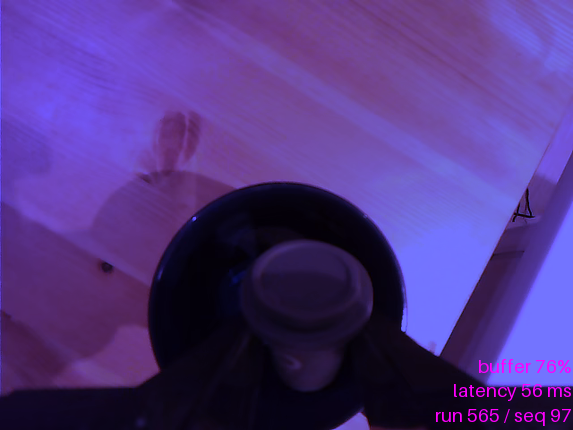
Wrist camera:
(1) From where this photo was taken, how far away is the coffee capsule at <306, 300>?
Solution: 9.7 cm
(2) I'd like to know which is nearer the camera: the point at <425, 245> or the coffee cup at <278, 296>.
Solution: The coffee cup at <278, 296>
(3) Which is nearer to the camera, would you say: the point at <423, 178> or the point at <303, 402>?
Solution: The point at <303, 402>
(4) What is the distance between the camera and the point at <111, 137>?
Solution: 22.0 cm
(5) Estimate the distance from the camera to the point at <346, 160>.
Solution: 23.2 cm
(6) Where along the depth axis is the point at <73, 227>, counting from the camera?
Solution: 21.5 cm
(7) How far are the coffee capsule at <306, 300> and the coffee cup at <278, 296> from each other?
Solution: 0.7 cm
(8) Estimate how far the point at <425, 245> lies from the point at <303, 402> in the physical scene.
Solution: 13.5 cm
